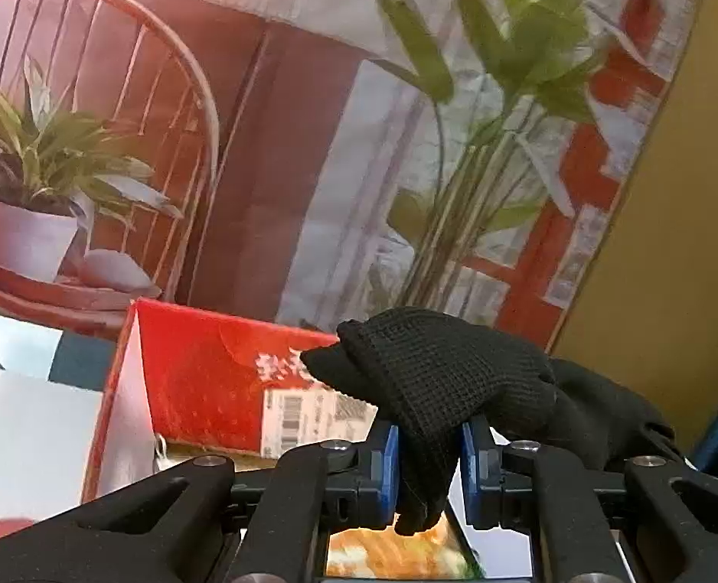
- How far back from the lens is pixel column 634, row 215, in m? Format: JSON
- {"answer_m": 0.718}
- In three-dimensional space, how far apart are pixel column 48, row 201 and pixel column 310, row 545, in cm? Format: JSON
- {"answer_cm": 62.4}
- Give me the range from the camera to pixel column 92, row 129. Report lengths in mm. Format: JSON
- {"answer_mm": 551}
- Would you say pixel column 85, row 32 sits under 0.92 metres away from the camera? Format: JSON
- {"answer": true}
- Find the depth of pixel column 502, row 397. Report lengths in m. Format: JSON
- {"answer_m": 0.142}
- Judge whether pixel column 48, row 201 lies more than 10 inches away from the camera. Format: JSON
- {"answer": true}
